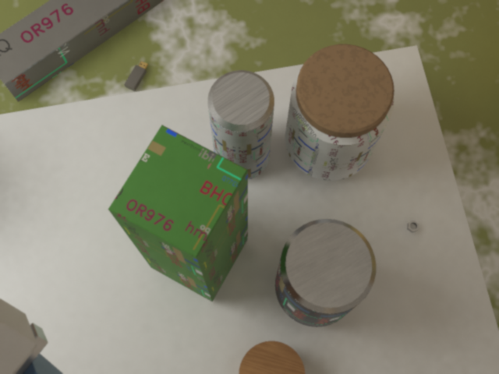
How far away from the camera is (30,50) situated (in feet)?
2.15

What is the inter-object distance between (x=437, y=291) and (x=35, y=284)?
1.211ft

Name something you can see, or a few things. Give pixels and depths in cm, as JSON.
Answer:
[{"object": "jar", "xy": [337, 111], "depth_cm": 54.8}, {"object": "can", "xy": [324, 272], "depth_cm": 52.1}]

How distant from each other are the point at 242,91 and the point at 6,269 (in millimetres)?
282

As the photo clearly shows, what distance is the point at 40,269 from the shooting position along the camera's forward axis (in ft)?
2.07

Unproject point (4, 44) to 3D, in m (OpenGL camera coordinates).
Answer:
(-0.235, 0.137, -0.656)

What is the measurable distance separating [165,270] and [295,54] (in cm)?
26.3

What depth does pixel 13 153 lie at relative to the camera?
26.19 inches

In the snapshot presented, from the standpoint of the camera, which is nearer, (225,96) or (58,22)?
(225,96)

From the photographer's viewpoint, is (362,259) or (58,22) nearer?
(362,259)

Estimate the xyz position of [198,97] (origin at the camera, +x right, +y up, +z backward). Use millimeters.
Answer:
(-51, 89, -683)

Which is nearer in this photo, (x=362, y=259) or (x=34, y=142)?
(x=362, y=259)

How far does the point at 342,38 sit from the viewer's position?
705mm

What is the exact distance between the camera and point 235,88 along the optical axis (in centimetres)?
54.0

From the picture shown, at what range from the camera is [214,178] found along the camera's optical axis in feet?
1.45

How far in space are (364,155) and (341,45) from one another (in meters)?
0.10

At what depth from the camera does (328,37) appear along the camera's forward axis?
705 millimetres

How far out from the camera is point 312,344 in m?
0.61
